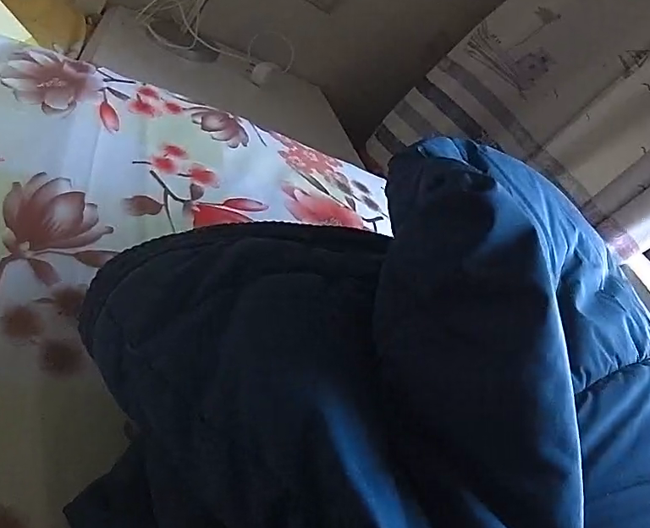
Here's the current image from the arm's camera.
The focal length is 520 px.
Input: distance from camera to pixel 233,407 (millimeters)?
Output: 92 mm
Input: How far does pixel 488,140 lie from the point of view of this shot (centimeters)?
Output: 92.4 cm
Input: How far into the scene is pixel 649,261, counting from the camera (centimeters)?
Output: 101.4 cm
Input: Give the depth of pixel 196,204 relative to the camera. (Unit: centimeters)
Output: 27.0 cm
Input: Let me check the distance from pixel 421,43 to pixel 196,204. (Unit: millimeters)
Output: 1022 mm
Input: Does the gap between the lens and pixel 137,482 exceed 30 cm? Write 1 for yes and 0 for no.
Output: 0
